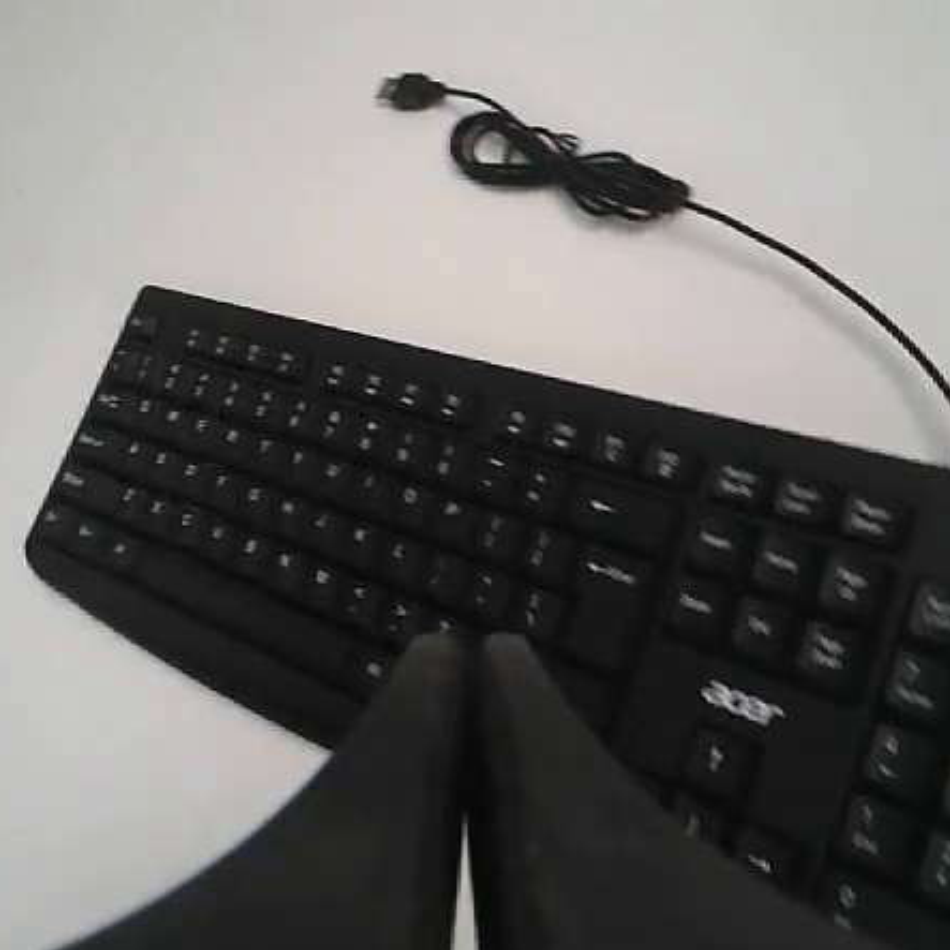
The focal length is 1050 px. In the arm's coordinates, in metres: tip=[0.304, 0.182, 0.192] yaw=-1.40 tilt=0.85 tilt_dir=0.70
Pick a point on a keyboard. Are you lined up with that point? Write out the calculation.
Keyboard: pixel (858, 659)
Spot straight below the gripper: (809, 821)
Offset right in the picture ~ 0.017 m
Offset up in the picture ~ 0.041 m
Picture right, in the arm's axes = (cos(yaw), sin(yaw)) = (cos(-1.40), sin(-1.40)) = (0.170, -0.985)
Picture up, in the arm's axes = (-sin(yaw), cos(yaw)) = (0.985, 0.170)
Move = offset right * picture right + offset up * picture up = 0.017 * (0.170, -0.985) + 0.041 * (0.985, 0.170) = (0.043, -0.010) m
New position = tip + move = (0.304, 0.182) + (0.043, -0.010) = (0.347, 0.172) m
Distance to move = sqrt(0.043**2 + (-0.010)**2) = 0.044 m
Lined up (within 0.02 m)? 0.044 >= 0.02, so no
